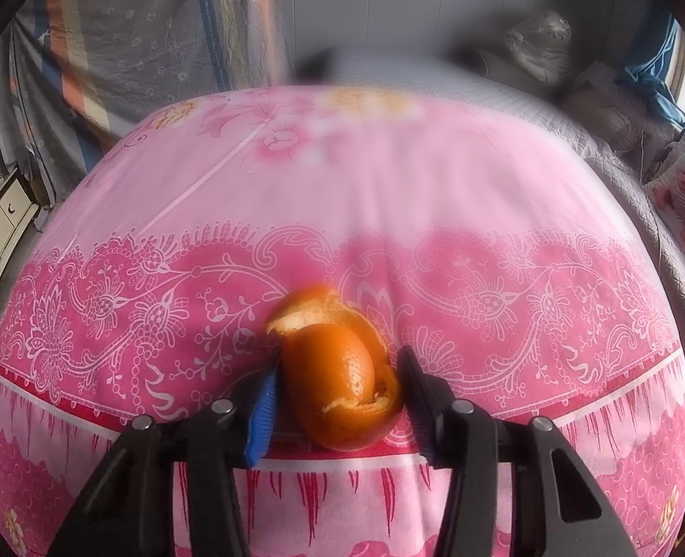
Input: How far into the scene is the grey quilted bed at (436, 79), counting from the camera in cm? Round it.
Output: About 82 cm from the camera.
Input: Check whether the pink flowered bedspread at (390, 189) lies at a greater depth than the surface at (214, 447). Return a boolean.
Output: True
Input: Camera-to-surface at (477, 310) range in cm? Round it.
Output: The surface at (477, 310) sits about 14 cm away.
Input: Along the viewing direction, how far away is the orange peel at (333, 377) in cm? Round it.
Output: Depth: 9 cm.
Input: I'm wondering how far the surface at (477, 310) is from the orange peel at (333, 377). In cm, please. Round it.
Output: approx 9 cm
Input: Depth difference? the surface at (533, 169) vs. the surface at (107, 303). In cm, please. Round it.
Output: About 9 cm further away.
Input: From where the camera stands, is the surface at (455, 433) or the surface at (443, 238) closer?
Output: the surface at (455, 433)
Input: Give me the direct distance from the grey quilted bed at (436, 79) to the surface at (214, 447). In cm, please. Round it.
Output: They're about 116 cm apart.
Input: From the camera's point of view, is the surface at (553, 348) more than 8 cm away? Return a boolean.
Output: True
